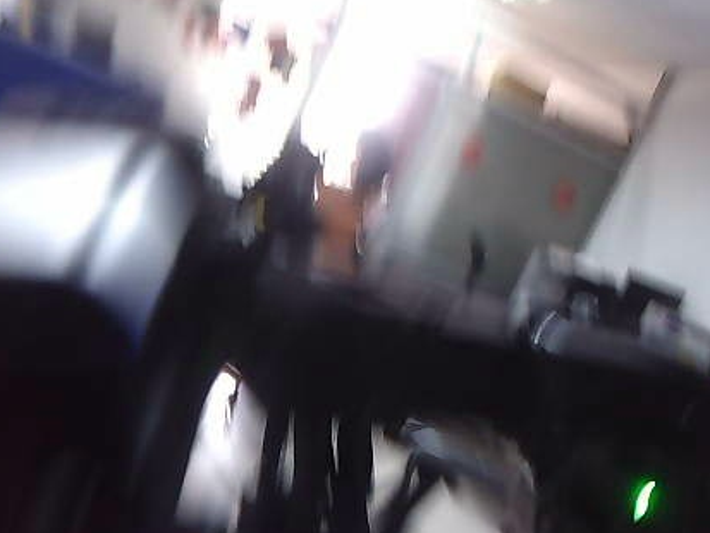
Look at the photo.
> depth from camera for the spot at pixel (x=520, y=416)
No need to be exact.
roughly 33 centimeters
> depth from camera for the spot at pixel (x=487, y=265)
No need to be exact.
roughly 536 centimeters
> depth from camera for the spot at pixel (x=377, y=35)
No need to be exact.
roughly 478 centimeters
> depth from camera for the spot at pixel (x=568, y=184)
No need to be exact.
roughly 540 centimeters
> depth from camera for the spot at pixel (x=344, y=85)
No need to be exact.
roughly 478 centimeters
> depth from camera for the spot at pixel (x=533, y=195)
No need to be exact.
roughly 536 centimeters
